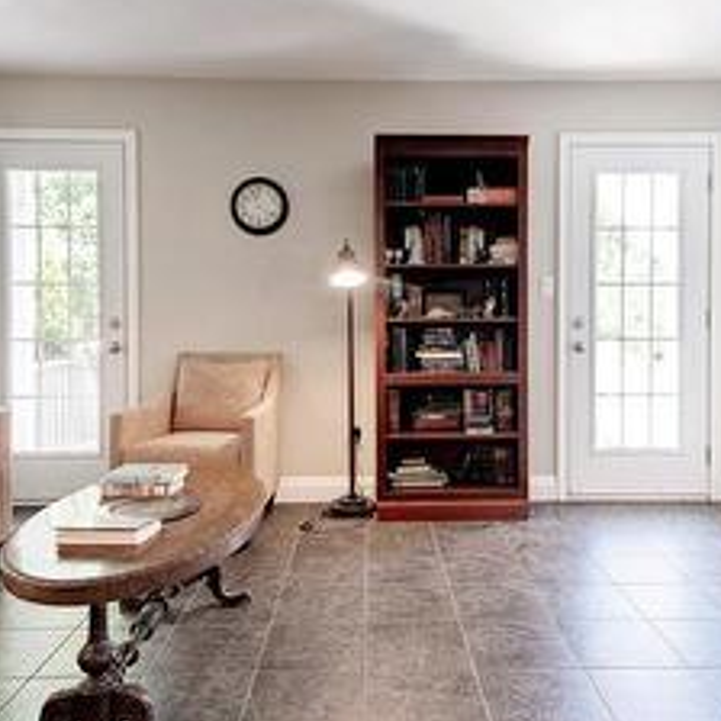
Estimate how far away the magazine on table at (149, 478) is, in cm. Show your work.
Edge pixels: (100, 481), (187, 479)
True size: about 26.9 cm
Size in the image = sqrt((187 - 100)^2 + (481 - 479)^2) = 87 px
Focal length: about 750 px
Depth = focal length * true size / size in the image = 750 * 26.9 / 87 = 231.9 cm
